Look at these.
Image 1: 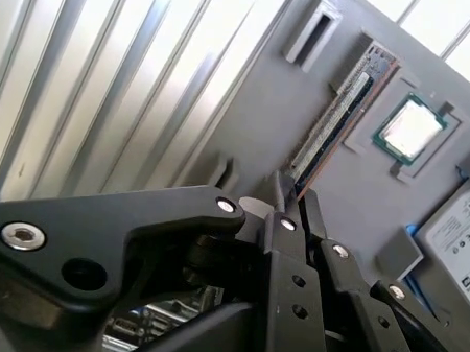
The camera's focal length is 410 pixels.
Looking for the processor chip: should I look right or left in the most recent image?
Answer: right
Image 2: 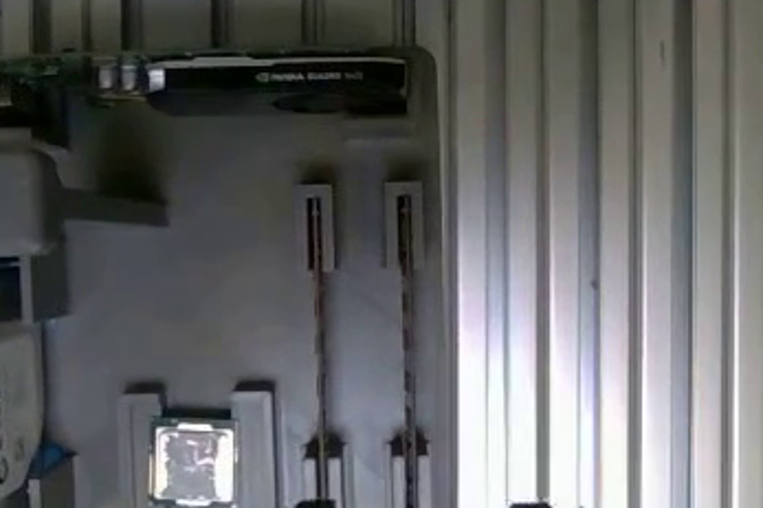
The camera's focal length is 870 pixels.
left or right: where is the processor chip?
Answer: left
